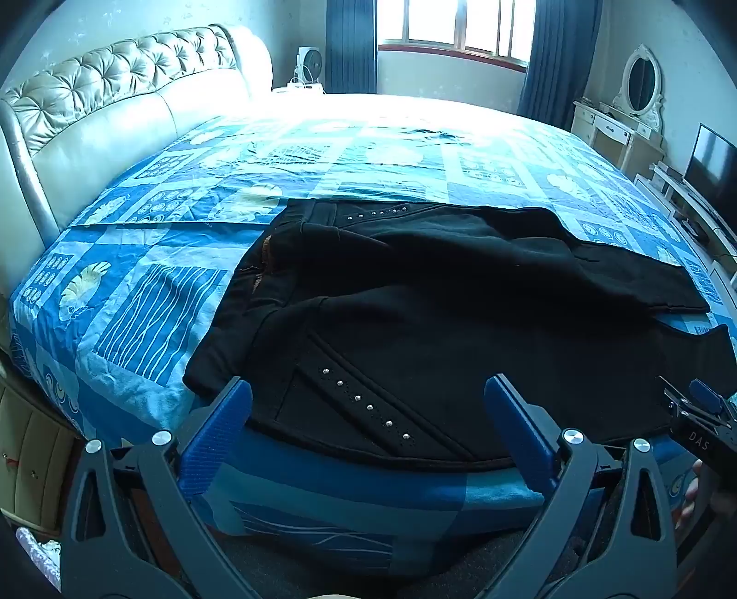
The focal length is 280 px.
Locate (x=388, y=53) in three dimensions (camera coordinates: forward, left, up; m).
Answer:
(2.150, -0.213, 2.551)

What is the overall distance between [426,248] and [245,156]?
1.866 feet

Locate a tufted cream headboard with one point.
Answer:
(115, 102)

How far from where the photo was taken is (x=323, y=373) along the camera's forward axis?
0.215 meters

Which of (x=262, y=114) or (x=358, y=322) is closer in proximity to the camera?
(x=358, y=322)

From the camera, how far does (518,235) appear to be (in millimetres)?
343

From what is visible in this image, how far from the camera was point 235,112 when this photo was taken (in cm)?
103.6

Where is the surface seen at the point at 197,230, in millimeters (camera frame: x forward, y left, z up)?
(383, 270, 106)

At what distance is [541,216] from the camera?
33.4cm

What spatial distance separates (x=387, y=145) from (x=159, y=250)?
21.59 inches

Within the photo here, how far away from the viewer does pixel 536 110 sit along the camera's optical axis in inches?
84.55

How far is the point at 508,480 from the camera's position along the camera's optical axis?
0.161m

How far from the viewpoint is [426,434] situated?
183 millimetres

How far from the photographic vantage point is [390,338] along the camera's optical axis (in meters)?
0.237

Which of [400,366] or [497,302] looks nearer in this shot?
[400,366]

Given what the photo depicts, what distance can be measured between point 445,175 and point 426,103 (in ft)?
3.043

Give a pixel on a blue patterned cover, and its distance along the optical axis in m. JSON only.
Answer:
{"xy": [152, 294], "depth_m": 0.284}

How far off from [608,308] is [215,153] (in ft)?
3.041

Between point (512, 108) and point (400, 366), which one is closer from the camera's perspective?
point (400, 366)
